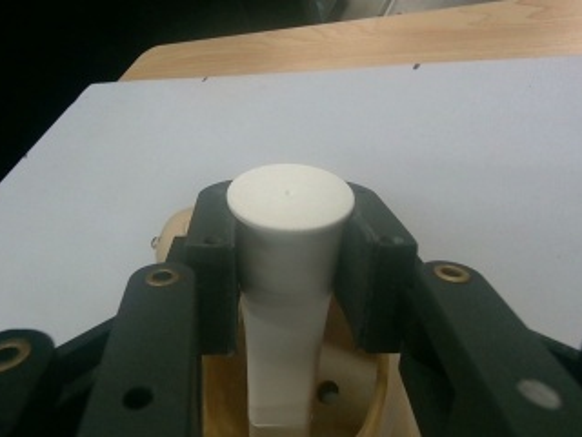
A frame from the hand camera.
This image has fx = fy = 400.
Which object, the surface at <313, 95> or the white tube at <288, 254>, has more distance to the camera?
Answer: The surface at <313, 95>.
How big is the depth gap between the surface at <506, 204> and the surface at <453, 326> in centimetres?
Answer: 13.6 centimetres.
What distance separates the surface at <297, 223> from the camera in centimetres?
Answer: 8.7 centimetres.
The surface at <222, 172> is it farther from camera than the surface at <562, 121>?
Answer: Yes.
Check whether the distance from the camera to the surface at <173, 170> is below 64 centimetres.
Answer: Yes.
